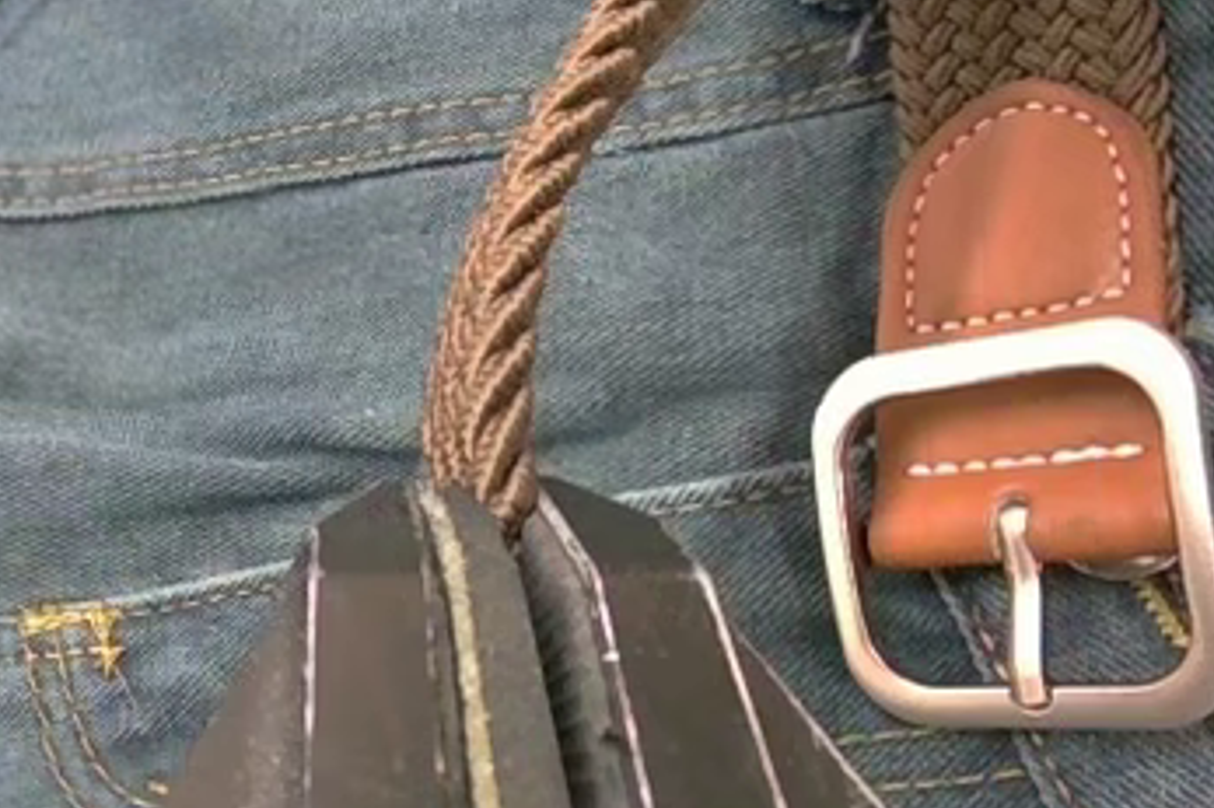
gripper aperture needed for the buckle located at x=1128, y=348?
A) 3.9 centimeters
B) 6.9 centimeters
A
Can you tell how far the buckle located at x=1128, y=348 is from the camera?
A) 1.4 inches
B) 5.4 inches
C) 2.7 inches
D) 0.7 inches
B
